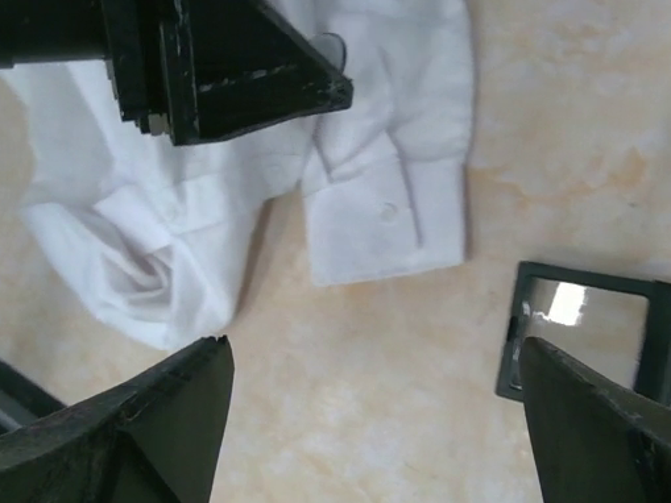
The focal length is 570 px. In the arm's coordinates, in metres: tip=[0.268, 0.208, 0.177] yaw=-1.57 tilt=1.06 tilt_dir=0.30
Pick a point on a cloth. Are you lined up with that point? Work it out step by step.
Cloth: pixel (128, 229)
Spot straight below the gripper: (526, 344)
Error right in the image ≈ -0.251 m
Error up in the image ≈ 0.074 m
Image right, in the arm's axes = (cos(yaw), sin(yaw)) = (cos(-1.57), sin(-1.57)) = (0.001, -1.000)
Image up, in the arm's axes = (-sin(yaw), cos(yaw)) = (1.000, 0.001)
Move = error right × image right + error up × image up = -0.251 × (0.001, -1.000) + 0.074 × (1.000, 0.001) = (0.074, 0.251) m
Target = tip + move = (0.268, 0.208) + (0.074, 0.251) = (0.342, 0.459) m
Distance to move = √(0.074² + 0.251²) = 0.262 m
Lined up (within 0.02 m)? 0.262 ≥ 0.02, so no
